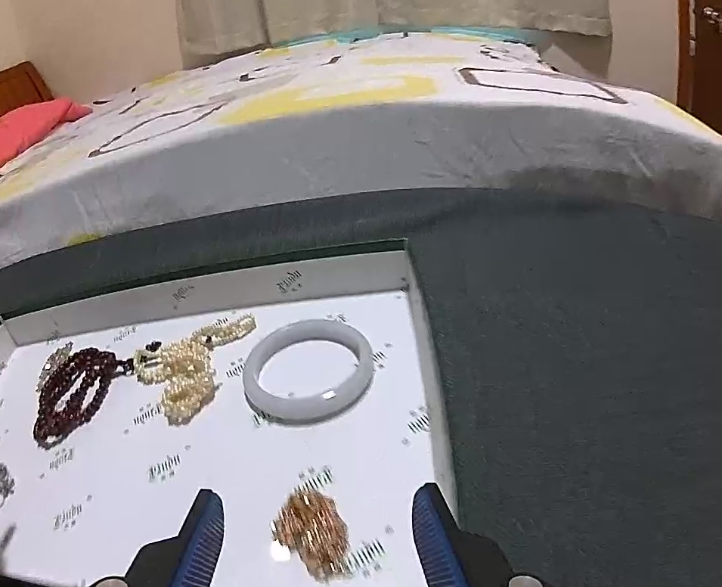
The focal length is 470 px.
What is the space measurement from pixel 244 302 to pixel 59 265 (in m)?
0.319

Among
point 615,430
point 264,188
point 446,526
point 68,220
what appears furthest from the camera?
point 68,220

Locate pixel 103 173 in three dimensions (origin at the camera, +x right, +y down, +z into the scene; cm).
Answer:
(-31.1, -16.4, 50.3)

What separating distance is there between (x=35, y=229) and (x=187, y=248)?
0.318m

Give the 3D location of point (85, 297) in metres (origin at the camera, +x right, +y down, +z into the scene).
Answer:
(-0.196, -0.005, 0.293)

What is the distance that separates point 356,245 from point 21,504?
0.246 meters

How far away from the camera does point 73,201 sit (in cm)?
51.7

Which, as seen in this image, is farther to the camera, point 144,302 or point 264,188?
point 264,188

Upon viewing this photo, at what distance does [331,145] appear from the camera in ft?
1.496

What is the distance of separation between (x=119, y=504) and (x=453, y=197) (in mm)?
368

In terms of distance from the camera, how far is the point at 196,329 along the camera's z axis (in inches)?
11.23

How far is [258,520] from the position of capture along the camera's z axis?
17.2 centimetres

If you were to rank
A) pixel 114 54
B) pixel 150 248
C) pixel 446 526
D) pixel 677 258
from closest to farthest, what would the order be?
1. pixel 446 526
2. pixel 677 258
3. pixel 150 248
4. pixel 114 54

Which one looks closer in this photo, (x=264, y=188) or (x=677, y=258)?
(x=677, y=258)

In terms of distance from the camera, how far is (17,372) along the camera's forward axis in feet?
0.921

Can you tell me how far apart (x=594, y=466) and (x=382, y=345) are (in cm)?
12.8

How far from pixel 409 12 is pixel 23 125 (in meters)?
1.388

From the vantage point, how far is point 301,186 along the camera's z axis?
1.550 feet

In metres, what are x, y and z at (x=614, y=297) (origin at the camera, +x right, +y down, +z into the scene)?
(0.171, -0.004, 0.281)

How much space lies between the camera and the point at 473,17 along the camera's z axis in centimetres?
145.9

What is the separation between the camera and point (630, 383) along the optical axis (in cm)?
21.5

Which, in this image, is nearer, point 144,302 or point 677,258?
point 144,302

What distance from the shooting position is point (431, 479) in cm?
17.9
